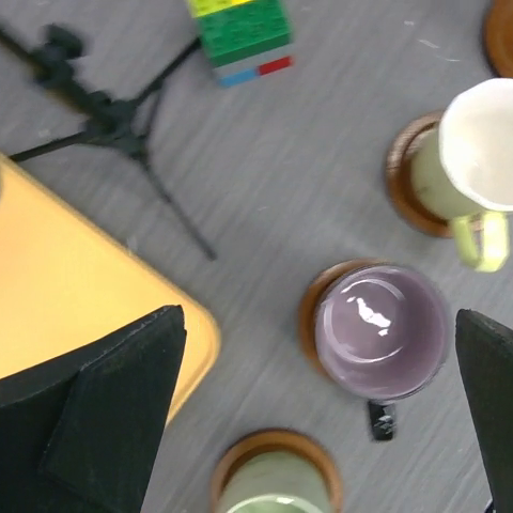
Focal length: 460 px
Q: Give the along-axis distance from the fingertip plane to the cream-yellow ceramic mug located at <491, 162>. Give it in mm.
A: Approximately 143 mm
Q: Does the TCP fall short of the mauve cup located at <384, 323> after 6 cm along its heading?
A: Yep
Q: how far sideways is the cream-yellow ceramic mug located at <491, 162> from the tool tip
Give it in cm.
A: Right by 10.3 cm
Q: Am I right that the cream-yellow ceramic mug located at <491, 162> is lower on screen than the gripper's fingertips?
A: Nope
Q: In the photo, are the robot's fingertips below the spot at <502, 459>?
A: Nope
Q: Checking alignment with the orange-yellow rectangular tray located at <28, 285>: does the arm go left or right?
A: Left
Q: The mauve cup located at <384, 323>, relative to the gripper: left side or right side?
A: Right
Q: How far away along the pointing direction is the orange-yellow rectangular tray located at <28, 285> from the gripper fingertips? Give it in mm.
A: Approximately 144 mm
